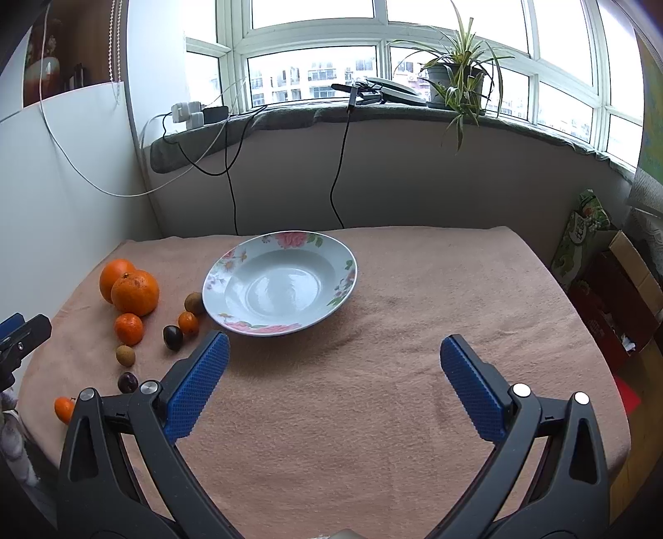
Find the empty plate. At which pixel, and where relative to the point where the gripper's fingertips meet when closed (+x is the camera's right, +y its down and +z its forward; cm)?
[232, 257], offset (-13.4, -4.2, 19.0)

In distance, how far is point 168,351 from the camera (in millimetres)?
228

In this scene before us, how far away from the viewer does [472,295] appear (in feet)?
0.893

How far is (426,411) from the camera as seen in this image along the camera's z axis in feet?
0.553

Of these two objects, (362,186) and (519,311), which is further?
(362,186)

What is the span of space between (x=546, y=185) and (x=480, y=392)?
688mm

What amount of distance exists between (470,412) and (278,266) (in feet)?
0.963

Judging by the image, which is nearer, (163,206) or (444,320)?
(444,320)

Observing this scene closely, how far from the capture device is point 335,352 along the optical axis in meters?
0.229

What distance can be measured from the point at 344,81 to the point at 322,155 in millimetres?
868

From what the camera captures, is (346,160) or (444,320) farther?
(346,160)

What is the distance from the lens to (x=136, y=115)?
41.9 cm

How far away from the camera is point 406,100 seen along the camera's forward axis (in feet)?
2.009

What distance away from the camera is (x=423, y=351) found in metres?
0.219

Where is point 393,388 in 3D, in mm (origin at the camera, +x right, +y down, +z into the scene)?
(50, 106, 190)

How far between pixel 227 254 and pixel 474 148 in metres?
0.515

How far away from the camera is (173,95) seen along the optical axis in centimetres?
54.2

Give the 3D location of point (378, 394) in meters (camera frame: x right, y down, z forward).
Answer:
(0.038, 0.109, 0.188)
